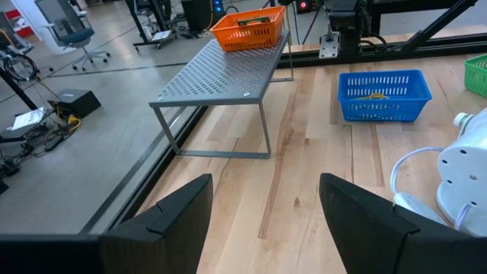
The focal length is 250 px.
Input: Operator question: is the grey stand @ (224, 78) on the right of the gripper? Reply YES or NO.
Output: NO.
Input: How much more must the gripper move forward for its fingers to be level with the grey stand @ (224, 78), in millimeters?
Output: 381 millimeters.
